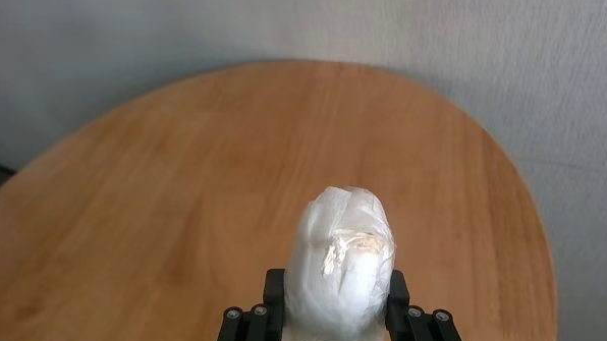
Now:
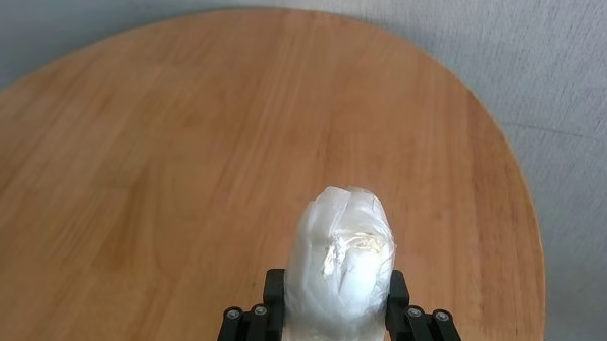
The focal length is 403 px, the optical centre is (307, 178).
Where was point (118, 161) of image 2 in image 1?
[175, 193]
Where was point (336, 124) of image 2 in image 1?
[366, 159]
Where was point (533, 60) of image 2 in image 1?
[540, 101]
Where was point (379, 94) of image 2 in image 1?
[403, 133]
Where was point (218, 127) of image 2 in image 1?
[261, 163]
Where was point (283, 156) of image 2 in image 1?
[320, 187]
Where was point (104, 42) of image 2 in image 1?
[158, 91]
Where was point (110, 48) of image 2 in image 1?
[163, 97]
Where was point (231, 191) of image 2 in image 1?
[276, 218]
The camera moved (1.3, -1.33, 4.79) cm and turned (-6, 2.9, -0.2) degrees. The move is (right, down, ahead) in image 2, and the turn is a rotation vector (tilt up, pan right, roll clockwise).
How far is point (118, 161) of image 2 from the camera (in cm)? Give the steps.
In image 1: (175, 193)
Lens distortion: small
Corrected for the turn = (175, 193) rotated by (6, -2.9, 0.2) degrees = (152, 150)
Disparity in x = 152 - 118 = 34 px
Pixels from centre = 152 - 307 = -155 px
Depth = (focal length * move right - pixels from centre * move ahead) / disparity = (403 * 1.3 - (-155) * 4.79) / 34 = (523.9 - (-742.45)) / 34 = 1266.35 / 34 = 37.2 cm
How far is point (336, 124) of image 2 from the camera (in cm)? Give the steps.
In image 1: (366, 159)
Lens distortion: small
Corrected for the turn = (366, 159) rotated by (6, -2.9, 0.2) degrees = (346, 117)
Disparity in x = 346 - 336 = 10 px
Pixels from centre = 346 - 307 = 39 px
Depth = (focal length * move right - pixels from centre * move ahead) / disparity = (403 * 1.3 - 39 * 4.79) / 10 = (523.9 - 186.81) / 10 = 337.09 / 10 = 33.7 cm
